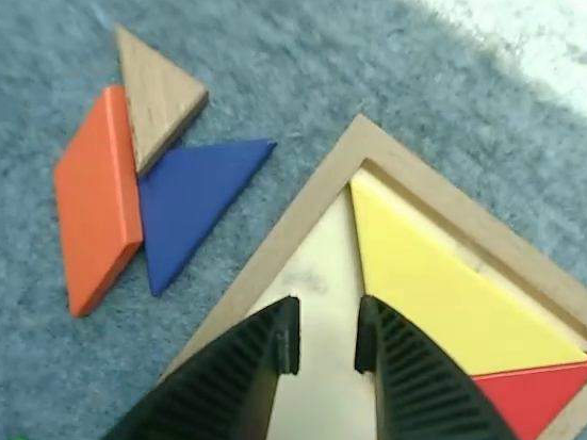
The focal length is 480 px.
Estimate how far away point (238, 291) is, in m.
0.156
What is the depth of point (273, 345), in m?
0.109
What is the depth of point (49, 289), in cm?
16.4
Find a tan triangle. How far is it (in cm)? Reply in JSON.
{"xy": [165, 97], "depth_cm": 14.9}
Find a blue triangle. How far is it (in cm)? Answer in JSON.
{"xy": [194, 183], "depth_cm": 15.2}
